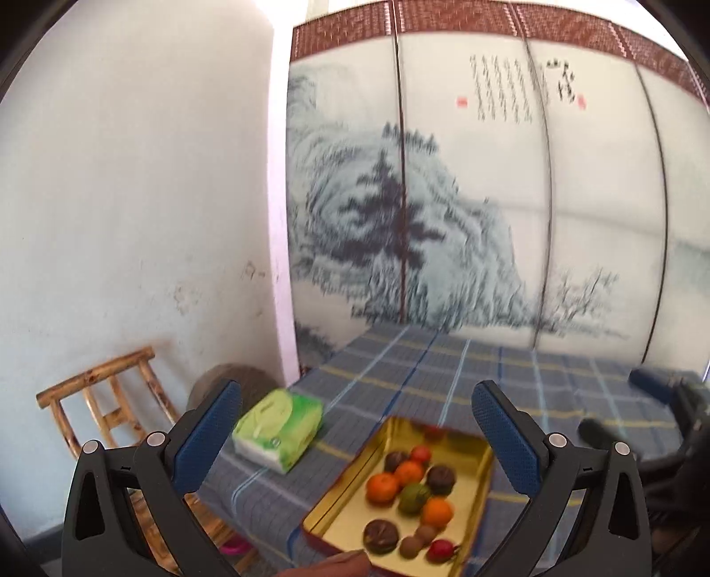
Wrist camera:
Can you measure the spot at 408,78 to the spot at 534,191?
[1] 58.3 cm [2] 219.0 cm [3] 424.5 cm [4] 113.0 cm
[1]
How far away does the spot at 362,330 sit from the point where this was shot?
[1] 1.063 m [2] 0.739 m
[1]
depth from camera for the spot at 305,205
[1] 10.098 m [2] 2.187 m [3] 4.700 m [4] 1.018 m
[4]
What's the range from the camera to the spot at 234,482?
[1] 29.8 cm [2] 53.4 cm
[1]
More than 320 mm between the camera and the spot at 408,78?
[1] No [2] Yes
[2]
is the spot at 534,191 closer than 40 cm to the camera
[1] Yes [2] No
[2]
